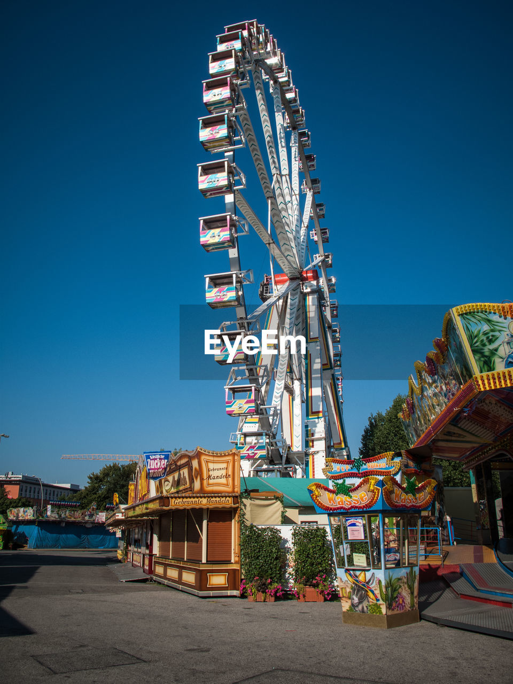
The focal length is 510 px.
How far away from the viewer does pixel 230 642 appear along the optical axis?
7746 millimetres

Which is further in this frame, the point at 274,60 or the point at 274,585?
the point at 274,60

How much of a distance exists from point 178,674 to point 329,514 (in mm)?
4740

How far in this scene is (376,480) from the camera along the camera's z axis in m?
9.09

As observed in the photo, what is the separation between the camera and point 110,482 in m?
65.4

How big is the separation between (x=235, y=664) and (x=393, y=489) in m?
4.12

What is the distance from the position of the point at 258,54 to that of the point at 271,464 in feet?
65.9

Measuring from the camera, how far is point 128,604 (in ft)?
39.4

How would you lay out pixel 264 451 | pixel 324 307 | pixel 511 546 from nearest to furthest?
1. pixel 511 546
2. pixel 264 451
3. pixel 324 307

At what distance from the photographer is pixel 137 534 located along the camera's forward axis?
82.3 feet

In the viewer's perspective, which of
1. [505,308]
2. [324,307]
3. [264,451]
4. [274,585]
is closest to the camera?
[505,308]

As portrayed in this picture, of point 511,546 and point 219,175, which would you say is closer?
point 511,546

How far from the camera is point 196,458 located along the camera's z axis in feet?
46.9

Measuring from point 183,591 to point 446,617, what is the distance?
824 centimetres

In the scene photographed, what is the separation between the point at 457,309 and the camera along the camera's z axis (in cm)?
953

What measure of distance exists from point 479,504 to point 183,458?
34.5 feet

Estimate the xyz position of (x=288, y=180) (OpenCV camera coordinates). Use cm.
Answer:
(159, -808, 2552)

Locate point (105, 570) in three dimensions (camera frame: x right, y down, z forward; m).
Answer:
(-7.06, 10.64, 23.70)

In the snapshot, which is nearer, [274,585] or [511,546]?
[274,585]

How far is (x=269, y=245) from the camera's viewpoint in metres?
24.0

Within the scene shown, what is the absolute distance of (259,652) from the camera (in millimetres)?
7156

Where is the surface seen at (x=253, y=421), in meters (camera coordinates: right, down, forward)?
(-0.16, 3.60, 23.08)

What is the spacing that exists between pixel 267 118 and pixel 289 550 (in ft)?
62.5
